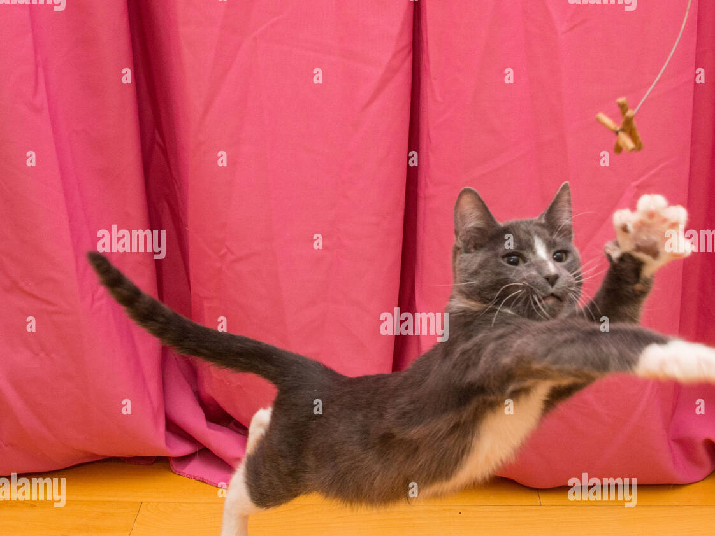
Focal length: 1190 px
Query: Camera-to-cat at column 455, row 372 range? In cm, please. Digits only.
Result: 97.5
